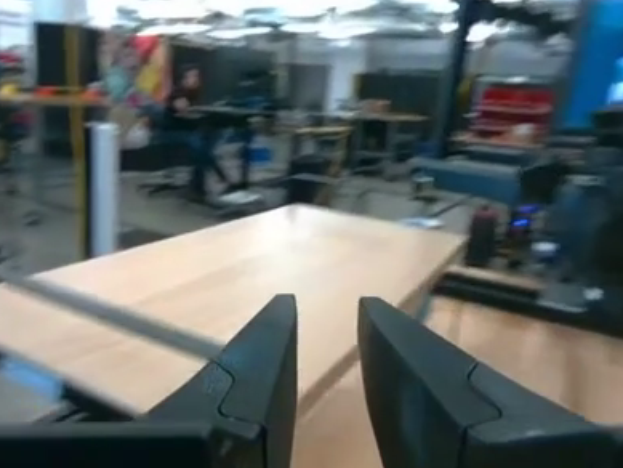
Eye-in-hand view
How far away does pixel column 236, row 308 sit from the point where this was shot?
Around 0.289 metres.
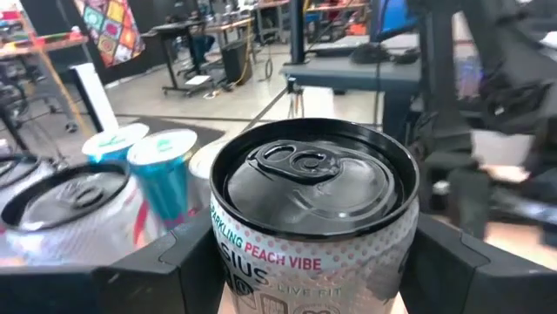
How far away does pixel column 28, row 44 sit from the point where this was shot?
Around 2.987 metres.
